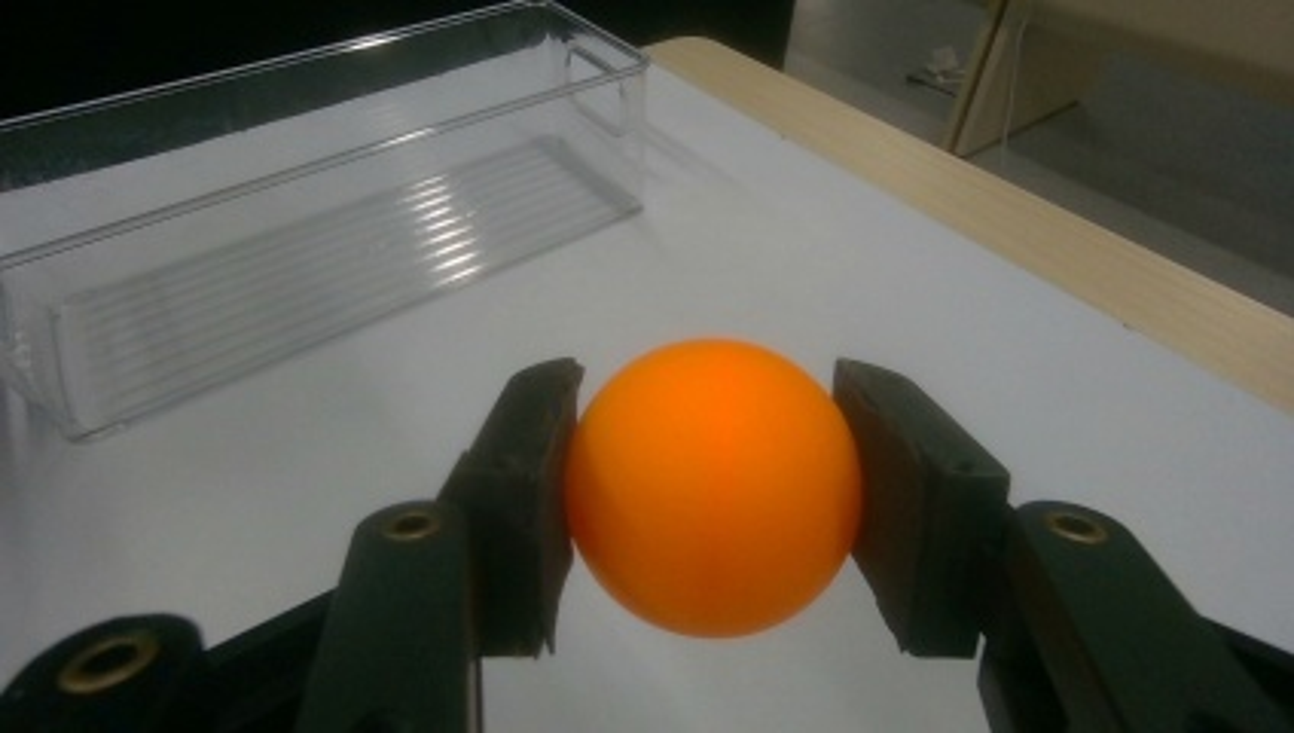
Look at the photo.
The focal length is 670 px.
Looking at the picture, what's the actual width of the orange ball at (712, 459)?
Around 4 cm across.
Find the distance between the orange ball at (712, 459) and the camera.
About 8 cm from the camera.
